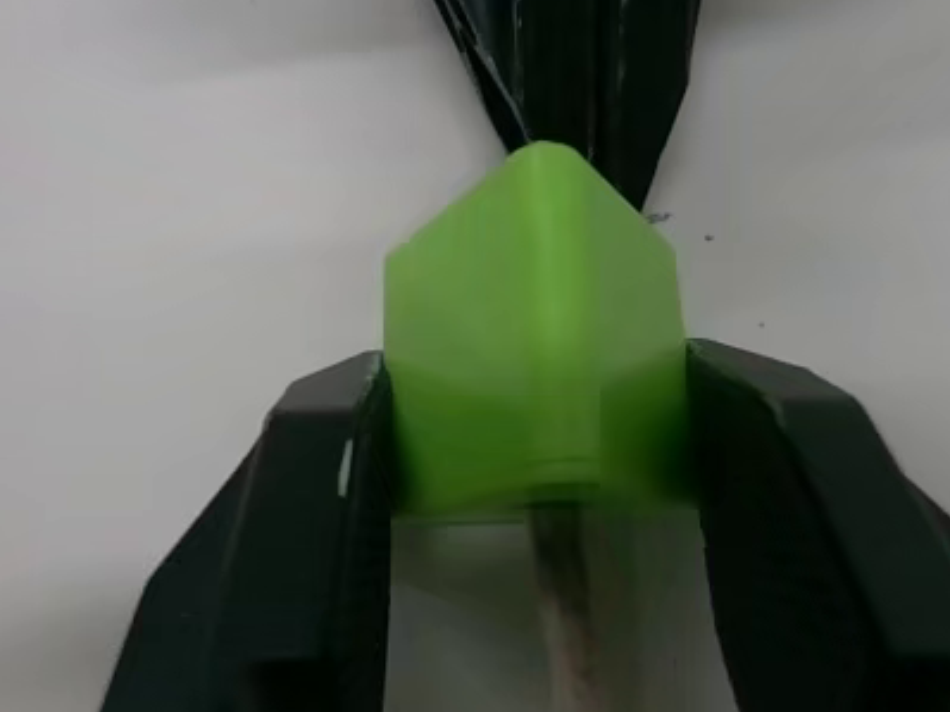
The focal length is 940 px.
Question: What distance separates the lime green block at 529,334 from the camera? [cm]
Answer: 7.7 cm

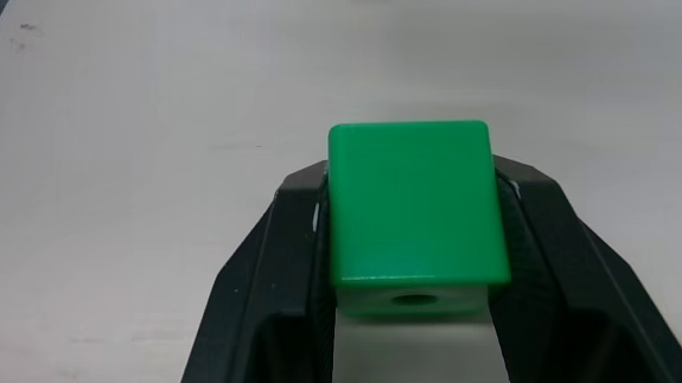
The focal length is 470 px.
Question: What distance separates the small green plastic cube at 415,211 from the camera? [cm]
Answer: 7.4 cm

